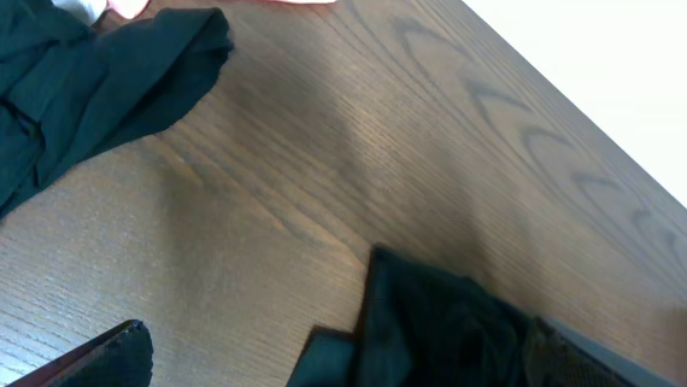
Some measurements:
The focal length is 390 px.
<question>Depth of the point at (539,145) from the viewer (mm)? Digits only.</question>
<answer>493</answer>
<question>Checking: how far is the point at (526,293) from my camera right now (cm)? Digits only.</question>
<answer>43.4</answer>
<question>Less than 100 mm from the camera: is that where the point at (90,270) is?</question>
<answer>Nope</answer>
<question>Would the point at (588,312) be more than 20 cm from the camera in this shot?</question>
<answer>Yep</answer>
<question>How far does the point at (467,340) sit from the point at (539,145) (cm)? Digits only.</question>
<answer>27.7</answer>
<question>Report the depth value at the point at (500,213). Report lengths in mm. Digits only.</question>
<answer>437</answer>
